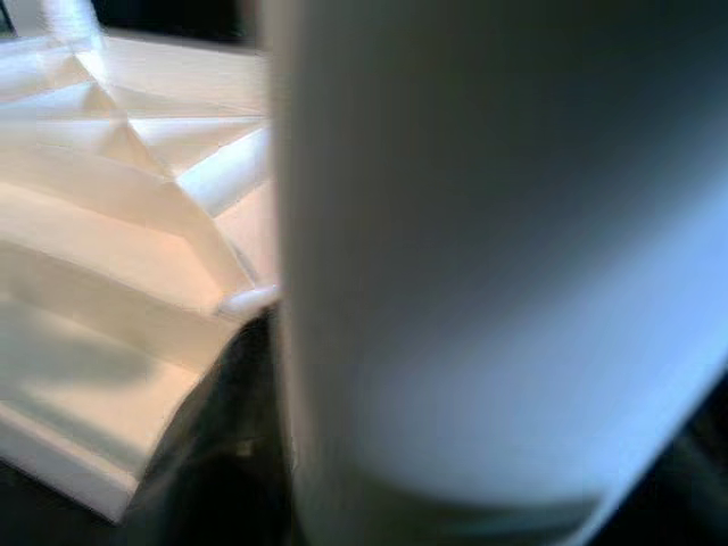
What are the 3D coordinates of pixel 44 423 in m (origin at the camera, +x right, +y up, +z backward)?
(-0.079, -0.039, -0.114)

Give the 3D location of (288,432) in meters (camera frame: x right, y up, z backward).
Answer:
(-0.010, -0.022, -0.060)

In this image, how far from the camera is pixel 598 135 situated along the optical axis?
4.1cm

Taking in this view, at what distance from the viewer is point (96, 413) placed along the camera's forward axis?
116 millimetres

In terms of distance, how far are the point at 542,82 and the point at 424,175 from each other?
1.3cm

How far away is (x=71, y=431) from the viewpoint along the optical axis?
0.370ft

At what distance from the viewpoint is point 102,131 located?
230 millimetres

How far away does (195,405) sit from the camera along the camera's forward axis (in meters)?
0.063

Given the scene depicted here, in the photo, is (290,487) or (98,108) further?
(98,108)

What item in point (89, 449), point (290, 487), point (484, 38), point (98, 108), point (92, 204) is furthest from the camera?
point (98, 108)

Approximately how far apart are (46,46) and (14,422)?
37.5cm

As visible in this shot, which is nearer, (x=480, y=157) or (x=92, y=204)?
(x=480, y=157)

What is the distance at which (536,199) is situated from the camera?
1.69 inches

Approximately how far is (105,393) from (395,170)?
0.375 feet

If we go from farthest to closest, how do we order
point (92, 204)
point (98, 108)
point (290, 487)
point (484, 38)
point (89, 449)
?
1. point (98, 108)
2. point (92, 204)
3. point (89, 449)
4. point (290, 487)
5. point (484, 38)

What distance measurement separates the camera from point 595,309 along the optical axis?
4.6 centimetres

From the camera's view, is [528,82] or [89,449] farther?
[89,449]

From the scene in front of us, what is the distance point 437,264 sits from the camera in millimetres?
47

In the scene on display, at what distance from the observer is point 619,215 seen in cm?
4.3

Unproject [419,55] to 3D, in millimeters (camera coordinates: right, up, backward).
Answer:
(5, 18, -38)

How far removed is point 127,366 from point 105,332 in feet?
0.062

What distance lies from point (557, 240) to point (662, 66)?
17 mm
